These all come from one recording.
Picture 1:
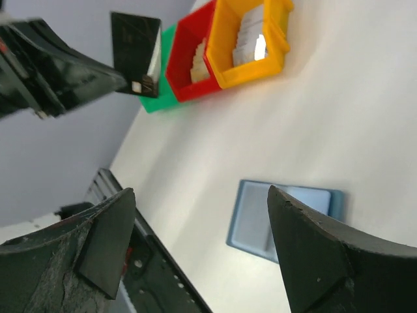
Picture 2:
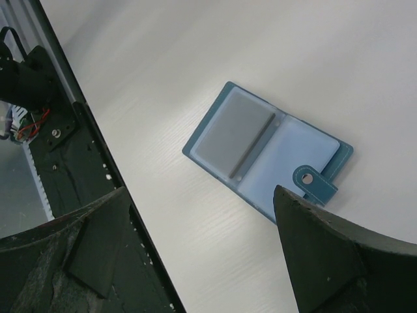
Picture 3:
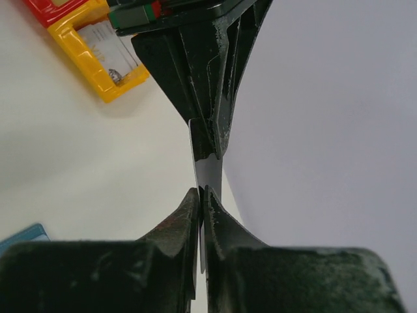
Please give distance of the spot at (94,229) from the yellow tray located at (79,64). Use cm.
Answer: 23.2 centimeters
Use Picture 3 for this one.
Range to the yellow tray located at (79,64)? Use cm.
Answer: 35.7 centimeters
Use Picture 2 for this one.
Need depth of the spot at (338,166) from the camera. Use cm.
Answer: 24.0 centimeters
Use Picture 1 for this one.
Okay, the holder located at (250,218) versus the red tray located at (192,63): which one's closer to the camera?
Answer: the holder
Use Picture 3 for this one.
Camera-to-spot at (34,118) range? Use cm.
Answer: 31.6 centimeters
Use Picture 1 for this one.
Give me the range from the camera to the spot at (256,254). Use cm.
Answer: 35.1 centimeters
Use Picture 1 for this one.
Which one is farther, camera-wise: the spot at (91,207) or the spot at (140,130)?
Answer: the spot at (140,130)
